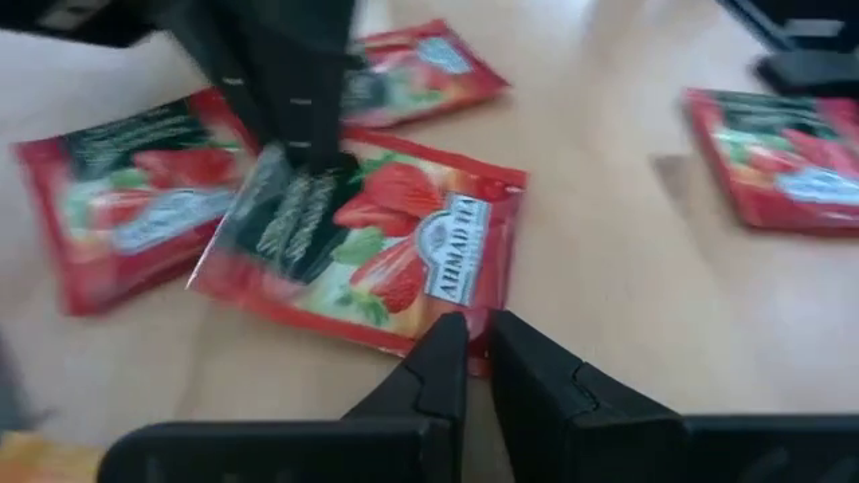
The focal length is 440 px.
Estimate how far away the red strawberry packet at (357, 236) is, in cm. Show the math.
Physical span ≈ 7.2 cm
Opposite edges: (234, 203), (508, 276)
Span in pixels = sqrt((508 - 234)^2 + (276 - 203)^2) = 284 px
Depth = focal length * physical span / span in pixels = 440 * 7.2 / 284 = 11.2 cm
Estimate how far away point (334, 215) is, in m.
0.116
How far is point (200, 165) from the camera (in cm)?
12.1
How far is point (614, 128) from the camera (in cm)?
14.1
